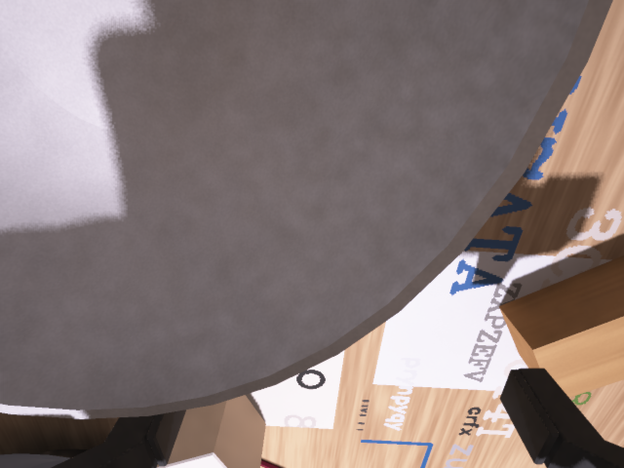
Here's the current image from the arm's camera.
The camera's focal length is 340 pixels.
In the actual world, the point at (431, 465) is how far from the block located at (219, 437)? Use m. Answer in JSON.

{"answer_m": 0.123}

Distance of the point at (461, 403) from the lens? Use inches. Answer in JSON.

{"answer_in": 6.4}

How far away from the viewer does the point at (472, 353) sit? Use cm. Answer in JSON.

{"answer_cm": 14.8}

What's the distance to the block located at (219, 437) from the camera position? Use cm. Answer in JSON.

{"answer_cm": 13.1}

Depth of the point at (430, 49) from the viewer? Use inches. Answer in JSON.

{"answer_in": 2.7}

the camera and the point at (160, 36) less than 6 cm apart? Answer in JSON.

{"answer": false}

